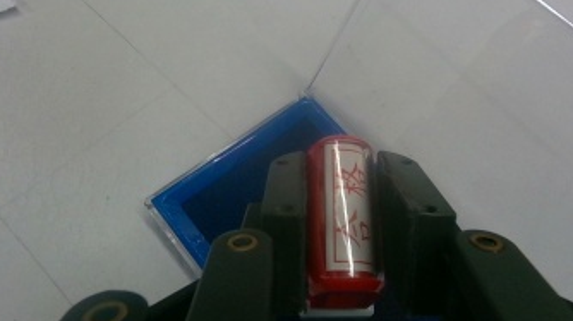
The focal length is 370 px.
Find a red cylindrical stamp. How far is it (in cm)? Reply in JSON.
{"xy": [345, 282], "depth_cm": 8.5}
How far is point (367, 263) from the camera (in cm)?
8.7
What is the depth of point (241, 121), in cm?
18.3
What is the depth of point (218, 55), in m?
0.197
